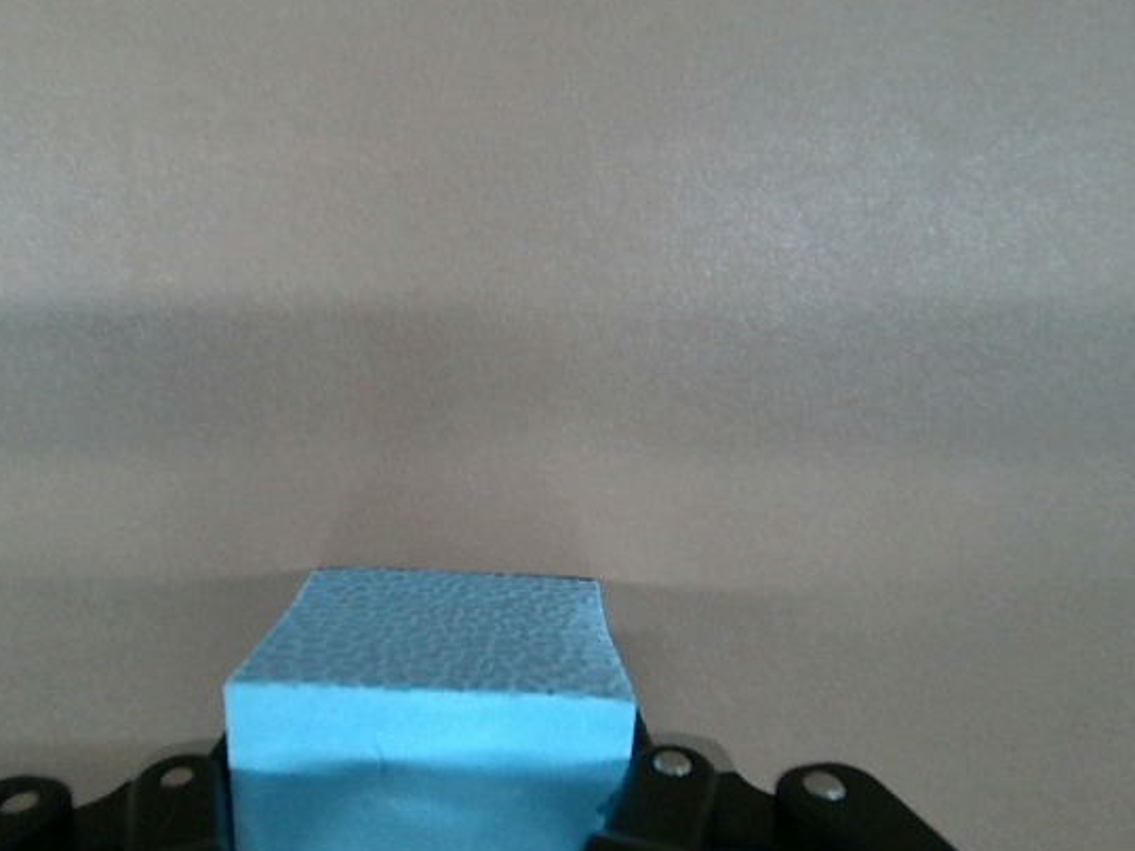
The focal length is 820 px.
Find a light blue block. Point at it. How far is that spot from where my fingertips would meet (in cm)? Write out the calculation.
Where the fingertips would meet: at (446, 689), depth ≈ 16.4 cm
Light blue block: at (432, 725), depth ≈ 10.9 cm
Forward = object depth − fingertip depth = 10.9 − 16.4 = -5.5 cm
Right of the fingertips ≈ 0.2 cm
Down from the fingertips ≈ -1.5 cm
Total distance = √(forward² + right² + down²) = √((-5.5)² + 0.2² + (-1.5)²) = 5.7 cm
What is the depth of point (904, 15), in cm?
15.7
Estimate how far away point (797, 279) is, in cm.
16.2
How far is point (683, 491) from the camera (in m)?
0.17
